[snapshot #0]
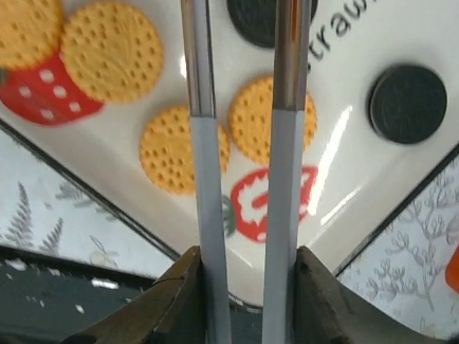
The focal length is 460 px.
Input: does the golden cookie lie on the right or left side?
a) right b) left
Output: b
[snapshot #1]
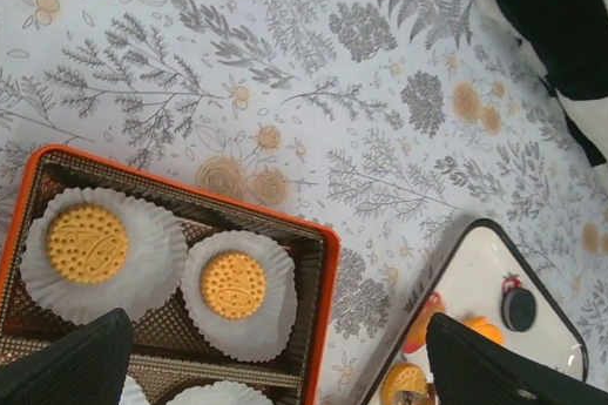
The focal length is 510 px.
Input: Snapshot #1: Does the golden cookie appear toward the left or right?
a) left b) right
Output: a
